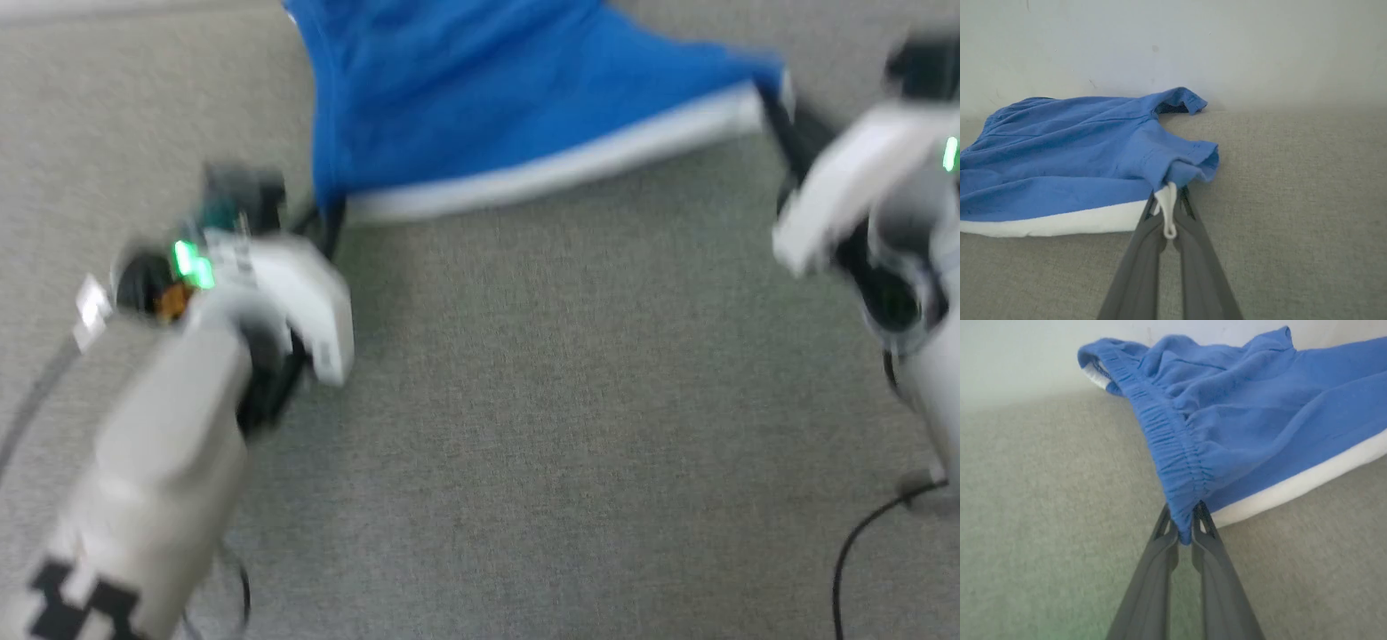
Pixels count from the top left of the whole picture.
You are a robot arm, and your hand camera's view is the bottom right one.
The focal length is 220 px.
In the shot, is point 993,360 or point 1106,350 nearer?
point 1106,350

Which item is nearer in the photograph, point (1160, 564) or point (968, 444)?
point (1160, 564)

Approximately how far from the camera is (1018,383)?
0.274 meters

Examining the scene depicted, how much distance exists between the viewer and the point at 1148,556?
0.073m

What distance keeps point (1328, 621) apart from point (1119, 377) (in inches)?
6.90

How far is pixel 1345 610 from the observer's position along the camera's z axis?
0.318 ft

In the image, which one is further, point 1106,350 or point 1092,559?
point 1106,350

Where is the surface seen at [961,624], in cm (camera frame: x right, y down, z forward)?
(-9.3, 6.3, 9.3)

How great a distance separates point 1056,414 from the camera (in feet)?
0.629

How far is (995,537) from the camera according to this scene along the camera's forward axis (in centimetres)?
11.9

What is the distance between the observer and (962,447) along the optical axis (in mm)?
165

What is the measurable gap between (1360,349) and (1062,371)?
318 millimetres

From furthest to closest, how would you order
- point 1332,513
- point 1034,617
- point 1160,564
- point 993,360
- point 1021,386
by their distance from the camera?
1. point 1021,386
2. point 993,360
3. point 1332,513
4. point 1034,617
5. point 1160,564

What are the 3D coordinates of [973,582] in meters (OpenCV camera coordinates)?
(-0.095, 0.049, 0.105)

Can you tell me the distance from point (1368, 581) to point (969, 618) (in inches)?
7.80

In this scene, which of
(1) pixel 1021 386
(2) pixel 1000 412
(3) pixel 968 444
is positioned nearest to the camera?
(3) pixel 968 444

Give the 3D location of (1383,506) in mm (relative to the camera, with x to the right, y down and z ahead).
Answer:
(147, 18, 135)

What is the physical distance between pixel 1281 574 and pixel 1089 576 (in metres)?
0.097

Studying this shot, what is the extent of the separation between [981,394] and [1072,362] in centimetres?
11.2

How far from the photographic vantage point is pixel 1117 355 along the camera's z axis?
143mm

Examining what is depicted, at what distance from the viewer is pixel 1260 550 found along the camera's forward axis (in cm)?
11.5

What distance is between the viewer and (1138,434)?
0.572ft
